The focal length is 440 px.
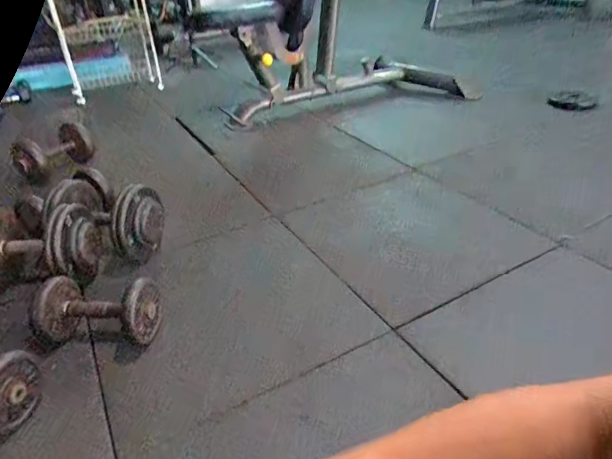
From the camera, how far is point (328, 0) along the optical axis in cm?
176.4

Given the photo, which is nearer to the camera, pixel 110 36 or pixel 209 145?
pixel 209 145

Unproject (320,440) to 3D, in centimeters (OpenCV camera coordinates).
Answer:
(2.3, 33.0, 69.1)

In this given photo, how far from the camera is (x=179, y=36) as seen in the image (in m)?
2.38

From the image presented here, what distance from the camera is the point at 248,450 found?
2.284ft

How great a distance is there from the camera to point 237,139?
158.0 cm

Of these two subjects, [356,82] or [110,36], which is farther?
[110,36]

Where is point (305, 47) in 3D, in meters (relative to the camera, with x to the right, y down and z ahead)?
(-0.001, -0.787, 1.897)

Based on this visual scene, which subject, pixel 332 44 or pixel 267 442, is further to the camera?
pixel 332 44

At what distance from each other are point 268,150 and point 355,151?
1.035ft

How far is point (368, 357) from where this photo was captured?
75.9cm

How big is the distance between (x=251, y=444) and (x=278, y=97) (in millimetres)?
1261

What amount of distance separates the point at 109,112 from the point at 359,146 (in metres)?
1.21

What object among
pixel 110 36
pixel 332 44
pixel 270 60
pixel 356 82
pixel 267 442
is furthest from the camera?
pixel 332 44

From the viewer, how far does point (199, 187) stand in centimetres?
148.7

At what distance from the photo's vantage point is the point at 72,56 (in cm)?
187.8

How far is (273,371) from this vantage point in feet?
2.42

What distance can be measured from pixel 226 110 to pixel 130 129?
767 millimetres

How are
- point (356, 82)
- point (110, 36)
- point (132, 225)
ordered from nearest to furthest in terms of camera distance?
1. point (132, 225)
2. point (356, 82)
3. point (110, 36)

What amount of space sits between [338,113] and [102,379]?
48.26 inches

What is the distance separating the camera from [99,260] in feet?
3.06

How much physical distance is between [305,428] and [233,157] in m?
1.09

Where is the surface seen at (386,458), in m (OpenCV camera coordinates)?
(0.055, 0.157, 0.303)
